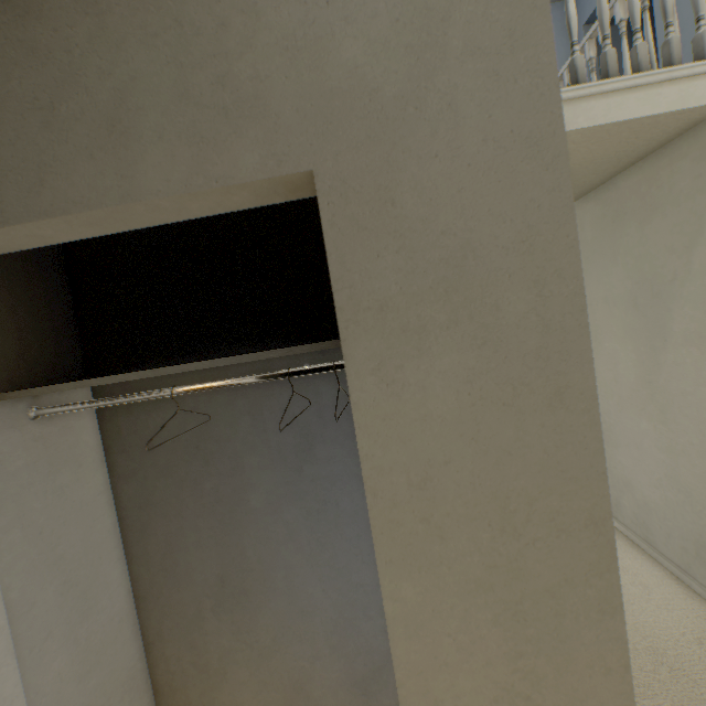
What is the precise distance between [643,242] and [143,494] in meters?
2.87

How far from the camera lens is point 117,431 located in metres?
1.41

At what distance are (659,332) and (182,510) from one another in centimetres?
263

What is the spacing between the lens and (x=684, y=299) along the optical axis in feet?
6.04

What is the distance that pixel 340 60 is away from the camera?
609 millimetres

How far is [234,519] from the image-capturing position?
141cm

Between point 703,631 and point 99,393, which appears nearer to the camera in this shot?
point 99,393

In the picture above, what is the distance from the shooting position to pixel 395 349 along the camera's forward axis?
2.09 feet

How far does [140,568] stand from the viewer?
1443 millimetres

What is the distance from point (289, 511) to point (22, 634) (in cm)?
82

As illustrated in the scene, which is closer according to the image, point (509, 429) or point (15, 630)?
point (509, 429)

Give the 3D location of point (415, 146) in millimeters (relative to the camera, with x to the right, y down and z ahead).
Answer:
(108, -359, 612)

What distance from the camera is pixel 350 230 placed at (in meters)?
0.63

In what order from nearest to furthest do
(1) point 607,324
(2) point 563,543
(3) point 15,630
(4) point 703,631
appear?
(2) point 563,543 → (3) point 15,630 → (4) point 703,631 → (1) point 607,324

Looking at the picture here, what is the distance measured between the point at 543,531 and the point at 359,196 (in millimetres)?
689

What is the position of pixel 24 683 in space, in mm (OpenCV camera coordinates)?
(-937, 943, 1008)

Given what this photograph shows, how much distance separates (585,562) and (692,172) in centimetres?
203

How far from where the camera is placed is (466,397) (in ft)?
2.09

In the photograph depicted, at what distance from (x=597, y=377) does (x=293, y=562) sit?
2522mm

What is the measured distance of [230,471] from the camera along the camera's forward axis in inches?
55.1

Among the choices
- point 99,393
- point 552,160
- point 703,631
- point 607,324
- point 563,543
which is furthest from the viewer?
point 607,324

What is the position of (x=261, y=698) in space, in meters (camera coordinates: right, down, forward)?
(-0.37, 1.42, 1.45)

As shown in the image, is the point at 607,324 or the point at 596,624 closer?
the point at 596,624
